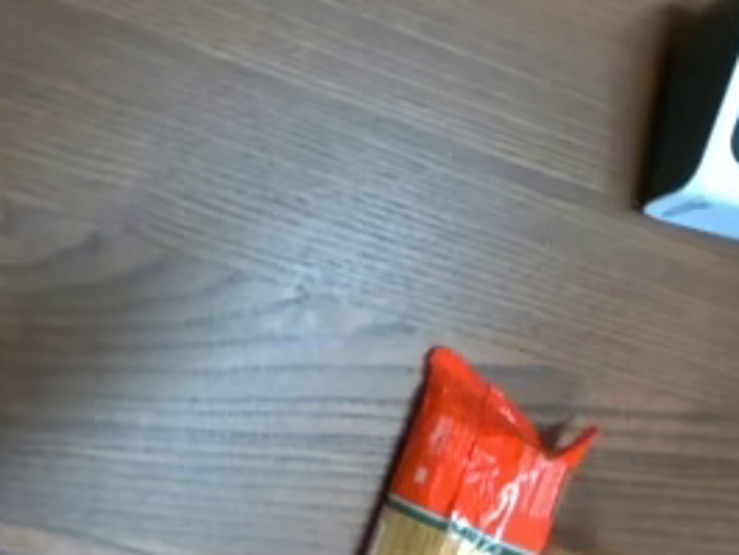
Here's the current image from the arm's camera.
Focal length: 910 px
Operator: what depth is the spot at (637, 157) at
I need it in millimetres.
Robot: ~472 millimetres
Operator: For this image, determine the depth of the spot at (9, 257). I need it in millimetres.
Robot: ~388 millimetres
Operator: Distance of the spot at (107, 327) from camera < 900 millimetres? Answer yes or no.
Robot: yes
Operator: In this image, is the spot at (266, 453) over 800 millimetres away from the camera? Answer yes or no.
Robot: no
